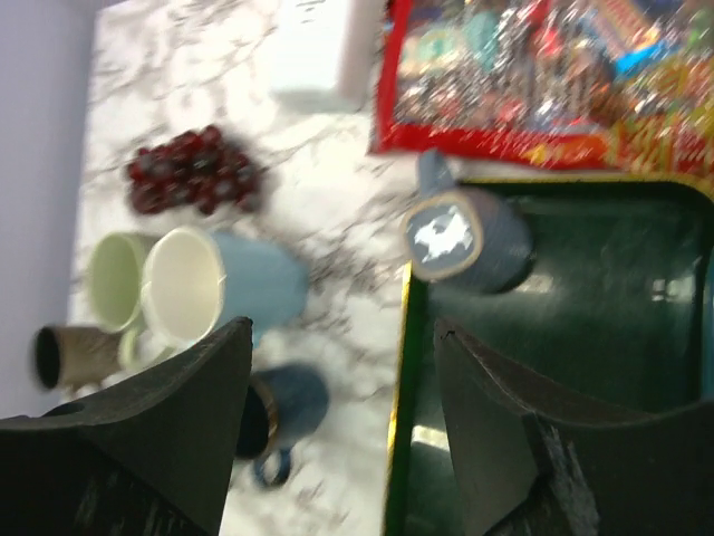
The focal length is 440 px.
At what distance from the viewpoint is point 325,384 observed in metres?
0.373

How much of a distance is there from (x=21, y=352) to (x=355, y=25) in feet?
1.881

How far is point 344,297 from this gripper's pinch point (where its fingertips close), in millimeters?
219

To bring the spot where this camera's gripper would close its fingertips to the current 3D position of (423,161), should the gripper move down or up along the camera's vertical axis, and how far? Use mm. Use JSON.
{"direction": "up", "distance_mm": 89}

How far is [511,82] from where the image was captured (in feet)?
0.907

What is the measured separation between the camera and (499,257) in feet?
0.794

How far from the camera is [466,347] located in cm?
10.9

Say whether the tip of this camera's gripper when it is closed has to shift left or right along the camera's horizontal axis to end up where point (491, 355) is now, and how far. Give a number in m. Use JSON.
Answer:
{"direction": "right", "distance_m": 0.037}

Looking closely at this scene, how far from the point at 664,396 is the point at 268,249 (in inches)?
11.10

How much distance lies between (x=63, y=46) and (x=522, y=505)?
0.737m

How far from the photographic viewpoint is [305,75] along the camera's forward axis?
1.115 feet

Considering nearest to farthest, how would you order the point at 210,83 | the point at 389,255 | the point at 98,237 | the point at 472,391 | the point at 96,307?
the point at 472,391 → the point at 389,255 → the point at 96,307 → the point at 210,83 → the point at 98,237

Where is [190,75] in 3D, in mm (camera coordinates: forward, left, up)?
(476, 186, 213)

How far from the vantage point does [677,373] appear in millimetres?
251

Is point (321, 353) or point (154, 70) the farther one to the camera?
point (154, 70)

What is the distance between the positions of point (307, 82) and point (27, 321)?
0.501 m

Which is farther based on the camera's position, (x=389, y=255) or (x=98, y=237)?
(x=98, y=237)

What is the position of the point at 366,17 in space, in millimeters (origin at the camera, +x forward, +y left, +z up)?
(338, -5, 197)

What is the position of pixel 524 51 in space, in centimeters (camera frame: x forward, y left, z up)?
(27.0, -10.3, 13.6)

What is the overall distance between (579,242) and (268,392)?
0.758 feet

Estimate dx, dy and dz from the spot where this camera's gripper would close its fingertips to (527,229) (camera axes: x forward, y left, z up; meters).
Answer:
(0.137, -0.116, 0.046)

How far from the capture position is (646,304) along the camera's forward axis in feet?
0.853

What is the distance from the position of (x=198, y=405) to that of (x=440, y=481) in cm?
26.9

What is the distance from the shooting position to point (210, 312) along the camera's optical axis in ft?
0.981

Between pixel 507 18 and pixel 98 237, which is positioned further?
pixel 98 237

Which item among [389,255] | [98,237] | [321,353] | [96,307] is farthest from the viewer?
[98,237]

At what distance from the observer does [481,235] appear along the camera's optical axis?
222mm
